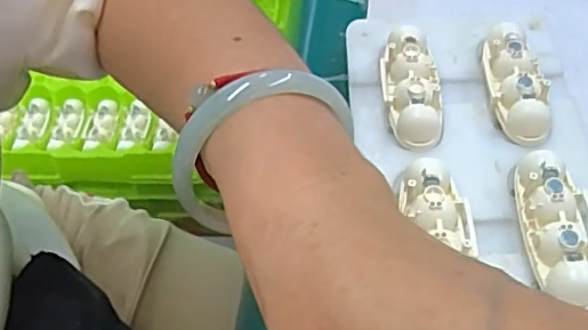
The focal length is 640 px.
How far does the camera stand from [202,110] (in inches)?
7.63

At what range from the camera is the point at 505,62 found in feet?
0.894

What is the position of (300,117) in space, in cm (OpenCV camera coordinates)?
(0.2, -1.4, 19.0)

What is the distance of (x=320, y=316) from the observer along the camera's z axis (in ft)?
0.451

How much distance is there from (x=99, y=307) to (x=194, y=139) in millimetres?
154

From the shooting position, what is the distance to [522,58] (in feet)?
0.883

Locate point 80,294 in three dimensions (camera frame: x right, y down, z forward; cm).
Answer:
(-10.1, 6.1, 32.5)

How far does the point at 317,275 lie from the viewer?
0.465 feet

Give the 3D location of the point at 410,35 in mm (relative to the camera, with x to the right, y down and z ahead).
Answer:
(52, -58, 278)

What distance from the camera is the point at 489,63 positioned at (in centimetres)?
27.7

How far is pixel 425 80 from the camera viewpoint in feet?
0.870

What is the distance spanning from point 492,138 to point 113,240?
26.6 centimetres

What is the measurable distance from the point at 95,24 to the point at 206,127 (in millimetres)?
99

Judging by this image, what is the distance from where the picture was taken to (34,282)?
0.329 m

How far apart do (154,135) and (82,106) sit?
0.079 m

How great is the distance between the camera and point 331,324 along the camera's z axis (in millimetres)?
135

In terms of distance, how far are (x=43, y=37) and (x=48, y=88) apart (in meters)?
0.363
